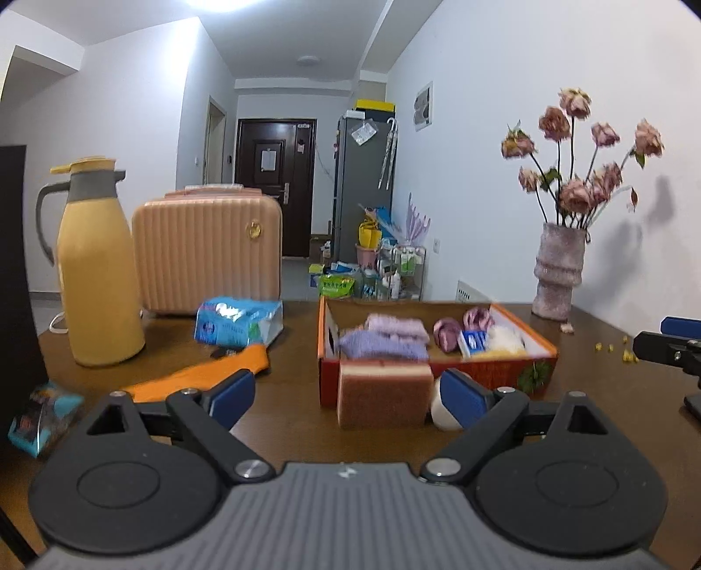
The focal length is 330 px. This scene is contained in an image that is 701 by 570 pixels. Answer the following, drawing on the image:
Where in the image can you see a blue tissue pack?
(237, 322)

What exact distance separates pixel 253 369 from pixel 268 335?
0.086 metres

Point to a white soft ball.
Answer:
(440, 409)

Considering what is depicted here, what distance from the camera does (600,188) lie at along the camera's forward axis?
20.81 inches

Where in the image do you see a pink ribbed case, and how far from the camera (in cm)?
(205, 255), 55.8 cm

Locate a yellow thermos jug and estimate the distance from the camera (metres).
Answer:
(99,281), 0.369 metres

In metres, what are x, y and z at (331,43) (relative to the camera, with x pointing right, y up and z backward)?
(-0.187, 2.647, -2.743)

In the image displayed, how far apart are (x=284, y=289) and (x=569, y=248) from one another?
2942 millimetres

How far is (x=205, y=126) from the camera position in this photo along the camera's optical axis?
9.460 feet

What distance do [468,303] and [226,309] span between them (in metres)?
0.423

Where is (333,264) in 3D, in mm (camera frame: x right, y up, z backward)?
(-152, 267, -3151)

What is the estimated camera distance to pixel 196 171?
2849 millimetres

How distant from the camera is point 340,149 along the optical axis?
291.4cm

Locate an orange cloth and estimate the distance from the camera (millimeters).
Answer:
(197, 377), 400 millimeters

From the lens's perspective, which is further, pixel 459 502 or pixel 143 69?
pixel 143 69

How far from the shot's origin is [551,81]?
833 millimetres

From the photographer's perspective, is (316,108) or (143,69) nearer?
(143,69)

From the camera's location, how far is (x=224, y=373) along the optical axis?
1.368 ft

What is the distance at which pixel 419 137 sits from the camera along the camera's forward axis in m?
2.288

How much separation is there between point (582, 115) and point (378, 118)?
9.128 feet

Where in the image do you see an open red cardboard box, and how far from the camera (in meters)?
[538,342], 0.424 meters

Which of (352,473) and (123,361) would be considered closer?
(352,473)

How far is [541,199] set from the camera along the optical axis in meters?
1.027
